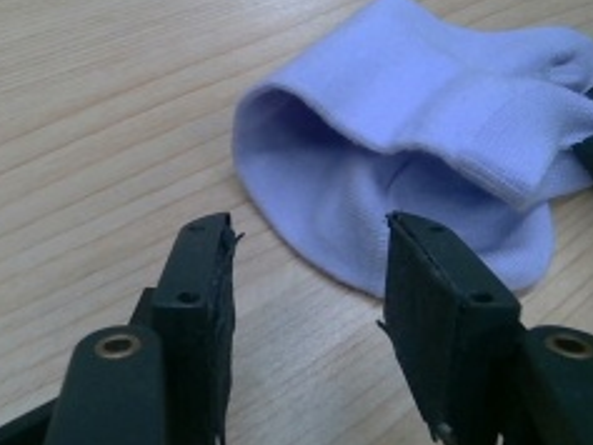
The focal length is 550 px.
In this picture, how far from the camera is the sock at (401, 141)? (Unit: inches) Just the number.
4.2

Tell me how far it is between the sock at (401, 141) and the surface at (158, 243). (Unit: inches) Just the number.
2.7

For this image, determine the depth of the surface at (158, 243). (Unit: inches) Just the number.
5.5

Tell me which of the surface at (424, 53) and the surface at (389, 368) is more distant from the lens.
surface at (424, 53)

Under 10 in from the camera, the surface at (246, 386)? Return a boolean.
True

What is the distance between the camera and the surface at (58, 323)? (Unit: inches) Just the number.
5.0

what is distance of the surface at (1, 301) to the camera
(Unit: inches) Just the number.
5.1

